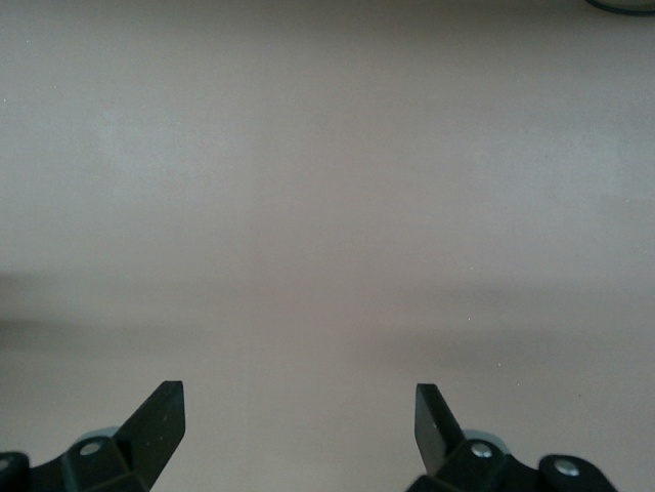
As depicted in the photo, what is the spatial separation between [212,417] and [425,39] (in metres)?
0.58

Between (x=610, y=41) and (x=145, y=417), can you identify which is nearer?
(x=145, y=417)

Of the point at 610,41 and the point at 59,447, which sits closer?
the point at 610,41

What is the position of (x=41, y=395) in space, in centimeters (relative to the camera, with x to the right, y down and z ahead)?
(-40.2, 20.5, 54.6)

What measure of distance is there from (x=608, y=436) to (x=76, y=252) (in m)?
0.78

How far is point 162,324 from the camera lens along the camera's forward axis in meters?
0.54

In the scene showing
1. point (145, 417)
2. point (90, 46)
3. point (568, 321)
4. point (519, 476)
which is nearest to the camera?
point (519, 476)

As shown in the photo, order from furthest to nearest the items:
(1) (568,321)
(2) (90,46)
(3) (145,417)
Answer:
(1) (568,321)
(2) (90,46)
(3) (145,417)

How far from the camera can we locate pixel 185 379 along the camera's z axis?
54.6 cm

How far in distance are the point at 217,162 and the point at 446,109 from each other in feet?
1.00

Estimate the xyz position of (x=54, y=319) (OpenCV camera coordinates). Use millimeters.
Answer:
(-376, 98, 536)

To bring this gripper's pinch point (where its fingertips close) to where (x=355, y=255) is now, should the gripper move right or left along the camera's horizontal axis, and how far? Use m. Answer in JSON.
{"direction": "right", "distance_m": 0.045}

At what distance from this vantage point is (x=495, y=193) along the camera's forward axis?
1.722 ft

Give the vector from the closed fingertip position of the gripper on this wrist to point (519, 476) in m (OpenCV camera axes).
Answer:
(0.059, -0.001, -0.063)

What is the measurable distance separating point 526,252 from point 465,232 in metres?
0.09

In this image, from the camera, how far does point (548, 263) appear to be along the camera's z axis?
53.5cm

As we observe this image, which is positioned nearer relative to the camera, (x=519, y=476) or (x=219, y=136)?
(x=519, y=476)

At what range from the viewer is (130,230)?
52.4 centimetres

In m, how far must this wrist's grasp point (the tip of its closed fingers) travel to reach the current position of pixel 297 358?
0.39

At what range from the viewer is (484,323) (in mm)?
542

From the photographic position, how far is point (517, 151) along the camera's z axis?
51.9cm

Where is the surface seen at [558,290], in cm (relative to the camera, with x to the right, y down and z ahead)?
(31.3, 5.9, 53.9)

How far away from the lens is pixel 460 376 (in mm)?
549

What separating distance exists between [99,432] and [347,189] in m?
0.48

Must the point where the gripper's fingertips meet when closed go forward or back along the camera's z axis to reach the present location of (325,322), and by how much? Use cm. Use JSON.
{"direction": "forward", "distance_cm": 37.6}

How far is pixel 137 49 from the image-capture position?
0.50 m

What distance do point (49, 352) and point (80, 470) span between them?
0.56 meters
